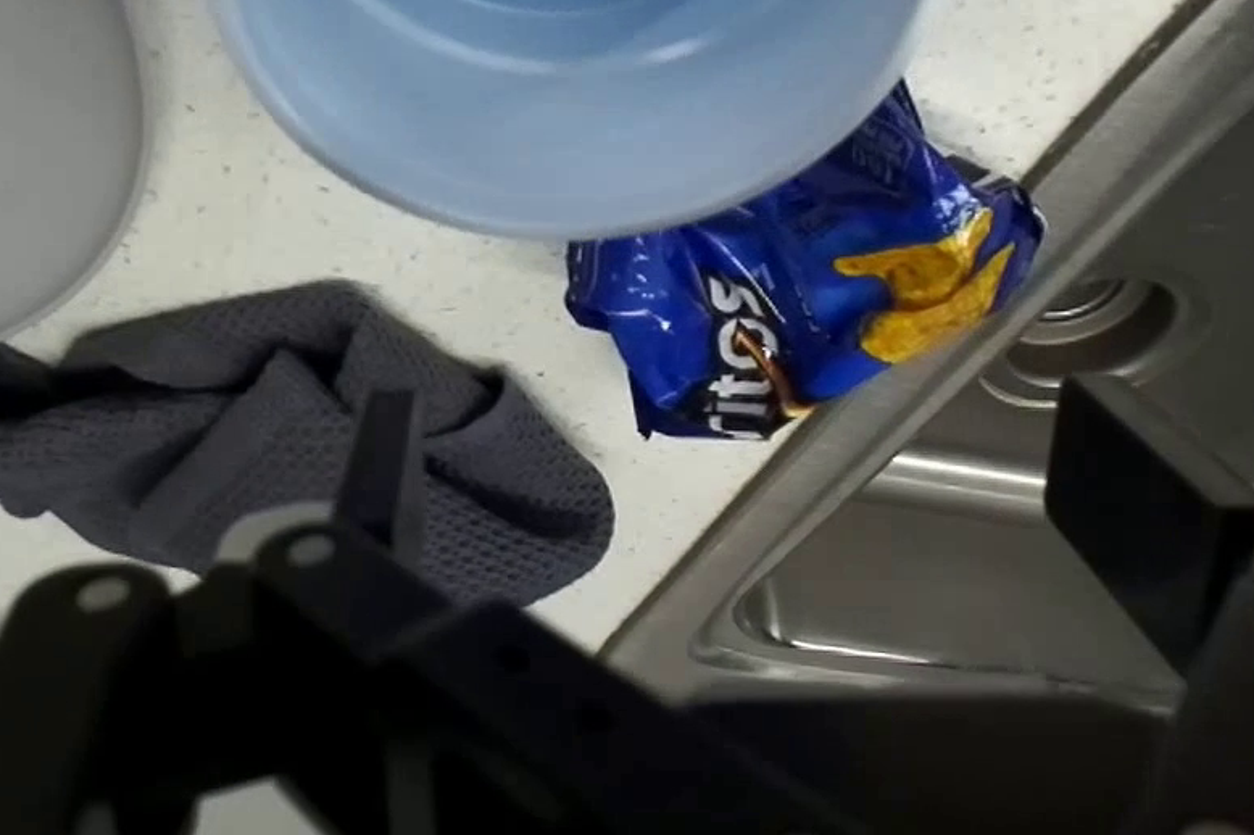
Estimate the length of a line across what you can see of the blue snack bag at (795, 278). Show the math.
Real size ~ 11.2 cm
Opposite edges: (626, 361), (1001, 177)
Size in pixels = sqrt((1001 - 626)**2 + (361 - 177)**2) = 418 px
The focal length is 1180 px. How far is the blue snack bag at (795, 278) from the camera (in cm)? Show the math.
Depth = focal length * real size / size in pixels = 1180 * 11.2 / 418 = 31.6 cm
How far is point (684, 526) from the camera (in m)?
0.50
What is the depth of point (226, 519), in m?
0.38
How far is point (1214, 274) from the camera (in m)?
0.54
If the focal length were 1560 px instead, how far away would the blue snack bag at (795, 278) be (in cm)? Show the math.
Depth = focal length * real size / size in pixels = 1560 * 11.2 / 418 = 41.8 cm
